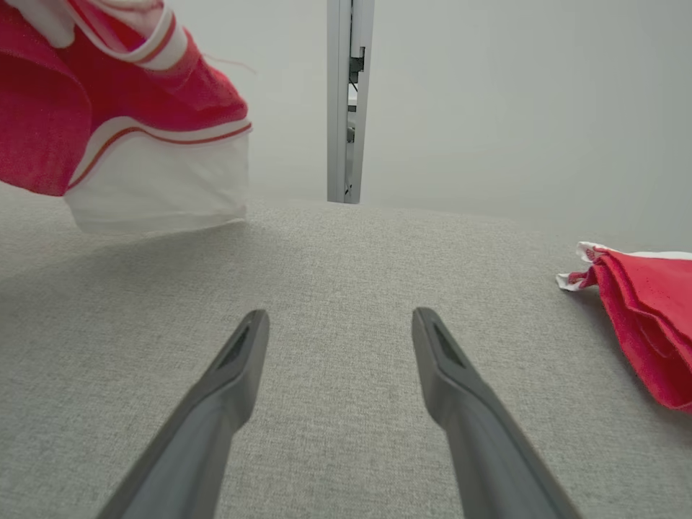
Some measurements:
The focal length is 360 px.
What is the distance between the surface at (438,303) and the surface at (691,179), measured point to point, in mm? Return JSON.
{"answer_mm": 520}
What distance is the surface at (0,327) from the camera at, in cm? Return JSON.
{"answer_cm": 19.0}
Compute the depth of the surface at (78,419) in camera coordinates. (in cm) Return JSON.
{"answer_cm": 15.3}
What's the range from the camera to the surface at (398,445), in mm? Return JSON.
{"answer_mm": 158}
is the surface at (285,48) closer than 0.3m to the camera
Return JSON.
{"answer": false}
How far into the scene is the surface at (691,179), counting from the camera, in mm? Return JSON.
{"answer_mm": 496}
